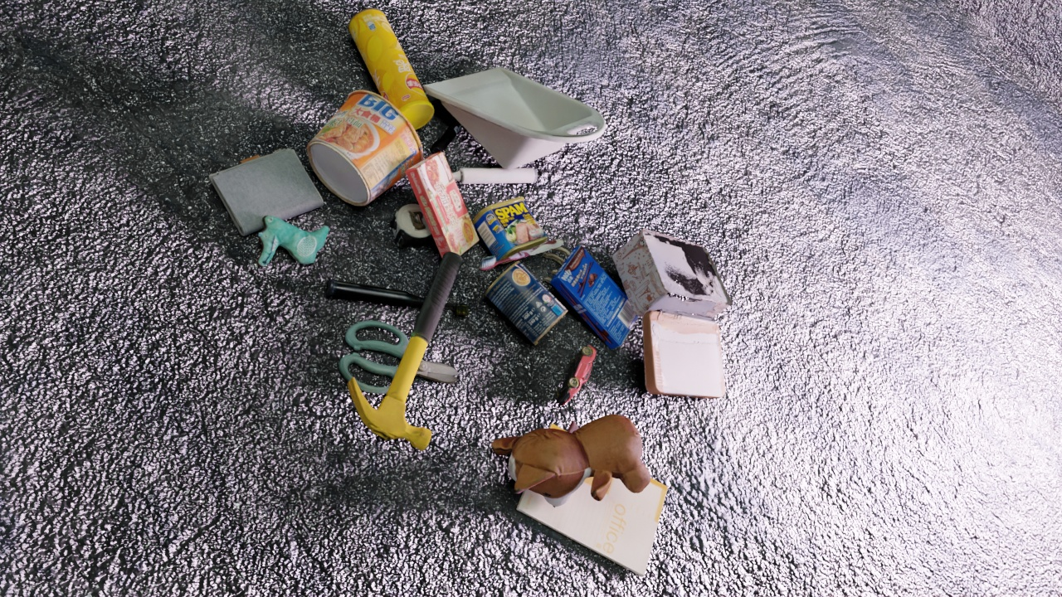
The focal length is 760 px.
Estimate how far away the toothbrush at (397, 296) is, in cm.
111.8
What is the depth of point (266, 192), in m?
1.093
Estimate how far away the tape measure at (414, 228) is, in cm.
118.2
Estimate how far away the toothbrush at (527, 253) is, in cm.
118.5
